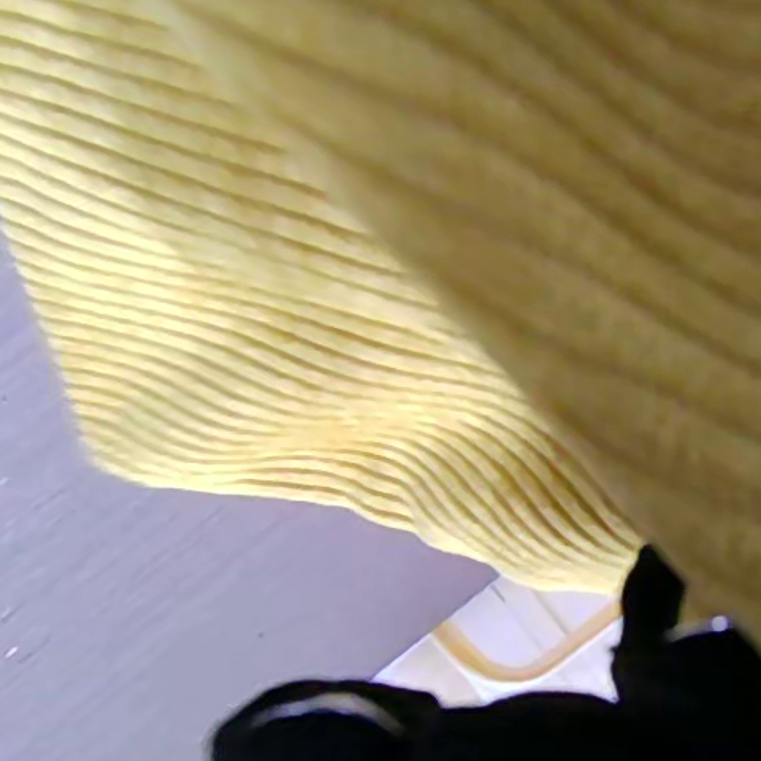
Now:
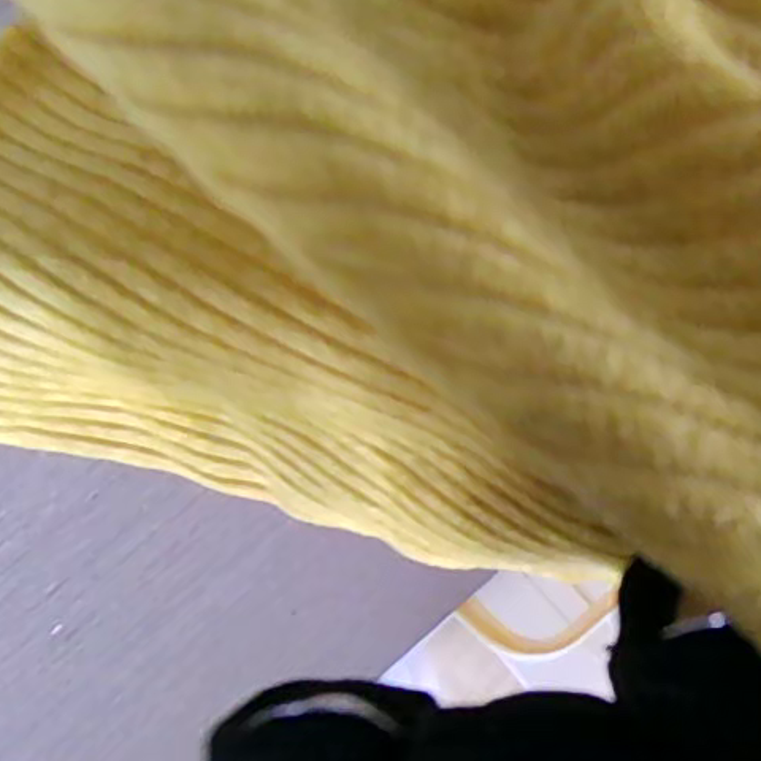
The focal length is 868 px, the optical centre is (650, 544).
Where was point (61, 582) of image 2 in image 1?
[17, 607]
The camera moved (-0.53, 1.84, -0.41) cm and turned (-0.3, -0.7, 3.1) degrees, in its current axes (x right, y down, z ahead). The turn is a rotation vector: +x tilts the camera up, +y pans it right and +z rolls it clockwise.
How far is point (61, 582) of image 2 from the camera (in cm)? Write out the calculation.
Same point in image 1: (17, 607)
Lens distortion: small
Without the rotation = (17, 607) rotated by (0.3, 0.7, -3.1) degrees = (38, 635)
Parallax in y = 635 − 582 = 53 px
Pixels from centre = 635 − 544 = 91 px
Depth = (focal length × move down − pixels from centre × move ahead) ÷ parallax = (868 × 1.84 − 91 × (-0.41)) ÷ 53 = (1597.12 − (-37.31)) ÷ 53 = 1634.43 ÷ 53 = 30.8 cm
